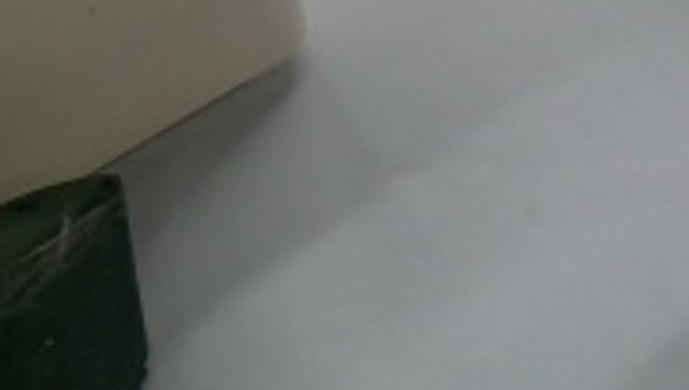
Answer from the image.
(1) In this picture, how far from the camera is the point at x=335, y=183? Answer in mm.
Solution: 109
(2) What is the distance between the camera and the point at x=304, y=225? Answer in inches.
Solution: 4.2
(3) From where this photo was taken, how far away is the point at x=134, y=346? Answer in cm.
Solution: 9.0
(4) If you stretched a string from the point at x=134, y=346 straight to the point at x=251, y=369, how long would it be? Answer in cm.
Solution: 1.5
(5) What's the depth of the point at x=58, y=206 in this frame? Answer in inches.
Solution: 3.4
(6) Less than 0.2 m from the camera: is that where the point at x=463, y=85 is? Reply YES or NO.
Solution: YES
